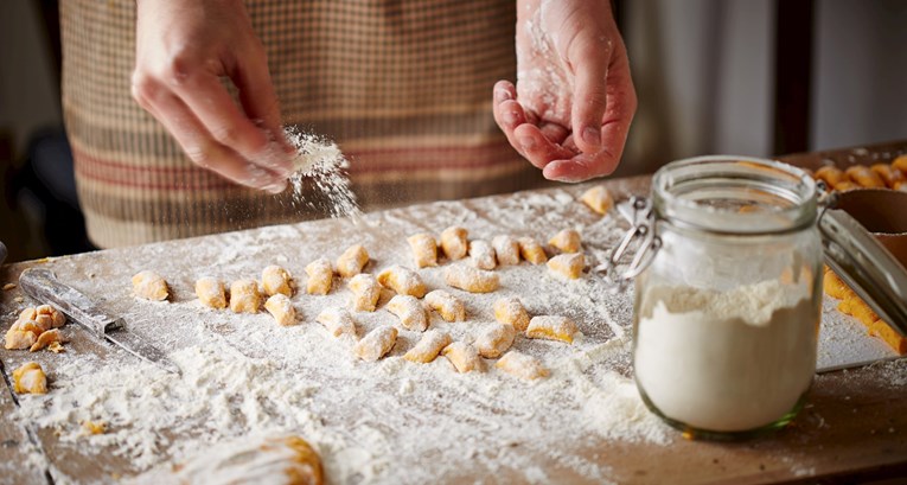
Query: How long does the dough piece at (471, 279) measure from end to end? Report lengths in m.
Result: close to 0.04m
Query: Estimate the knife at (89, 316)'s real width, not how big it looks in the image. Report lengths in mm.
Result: 16mm, roughly.
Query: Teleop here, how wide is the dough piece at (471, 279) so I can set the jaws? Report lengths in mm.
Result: Maybe 16mm.
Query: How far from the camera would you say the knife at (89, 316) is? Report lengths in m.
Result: I'd estimate 0.96m.
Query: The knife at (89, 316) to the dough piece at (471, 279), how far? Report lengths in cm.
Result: I'd say 25cm.
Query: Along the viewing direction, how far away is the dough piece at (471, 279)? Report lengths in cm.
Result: 101cm.
